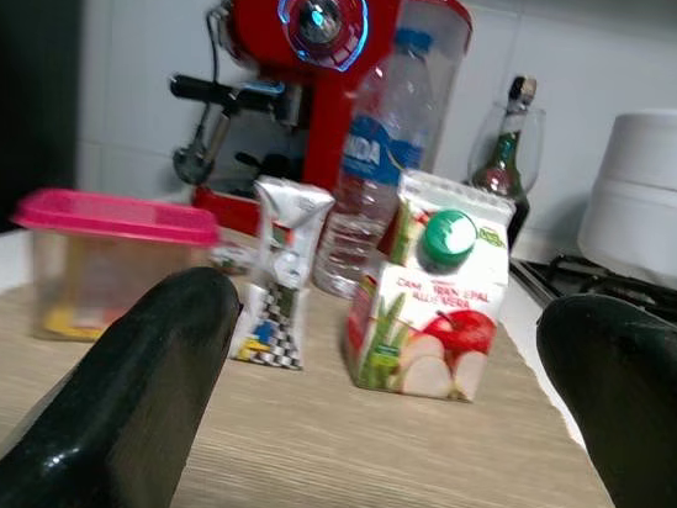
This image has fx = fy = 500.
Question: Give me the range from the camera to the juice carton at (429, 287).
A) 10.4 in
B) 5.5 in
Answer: A

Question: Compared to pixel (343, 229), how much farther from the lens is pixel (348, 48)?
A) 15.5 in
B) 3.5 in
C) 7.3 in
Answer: B

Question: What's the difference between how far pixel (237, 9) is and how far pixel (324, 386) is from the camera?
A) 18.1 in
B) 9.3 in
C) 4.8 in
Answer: B

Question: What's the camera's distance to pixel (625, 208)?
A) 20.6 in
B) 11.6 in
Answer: A

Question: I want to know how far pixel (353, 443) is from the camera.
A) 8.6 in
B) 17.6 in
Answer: A

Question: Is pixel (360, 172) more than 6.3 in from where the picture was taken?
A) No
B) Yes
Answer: B

